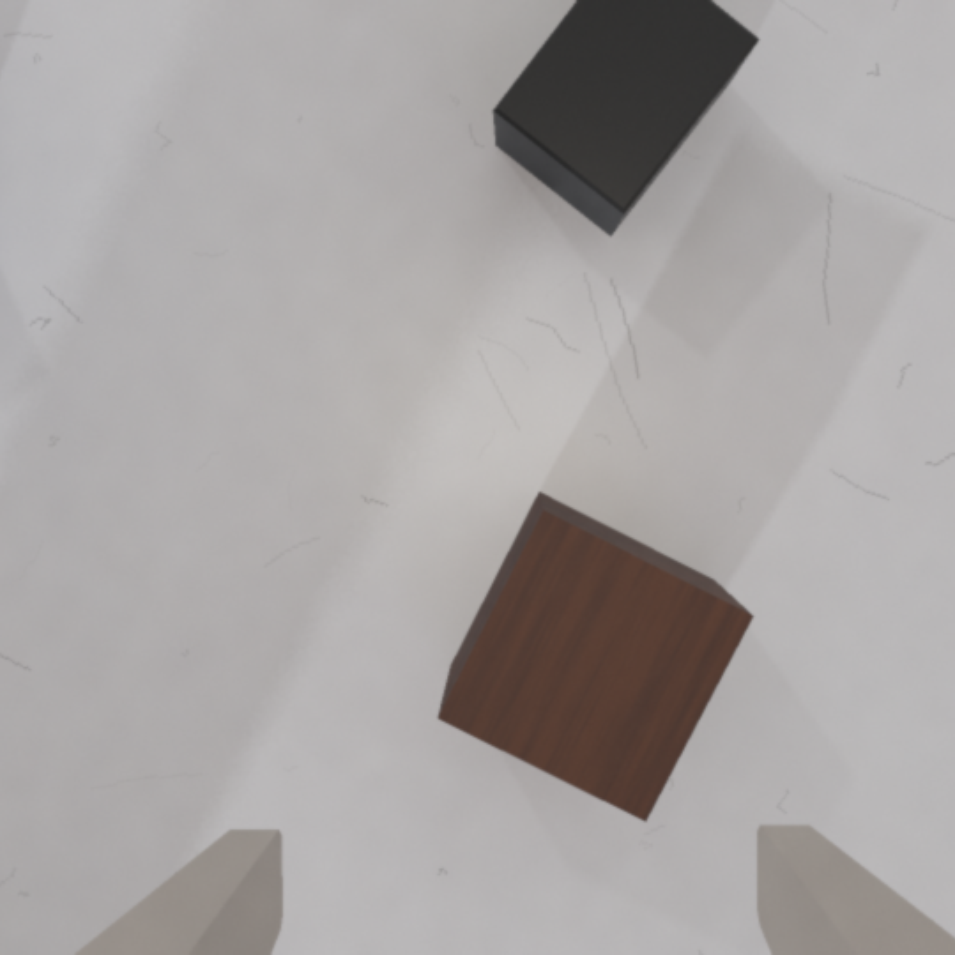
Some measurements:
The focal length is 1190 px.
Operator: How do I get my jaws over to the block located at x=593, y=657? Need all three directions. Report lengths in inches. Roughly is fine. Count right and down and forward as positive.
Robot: (1, 0, 5)
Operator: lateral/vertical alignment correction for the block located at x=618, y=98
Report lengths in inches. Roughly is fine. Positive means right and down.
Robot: (1, -5)
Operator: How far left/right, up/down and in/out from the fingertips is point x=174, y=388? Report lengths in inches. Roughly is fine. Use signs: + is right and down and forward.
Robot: (-3, -2, 7)
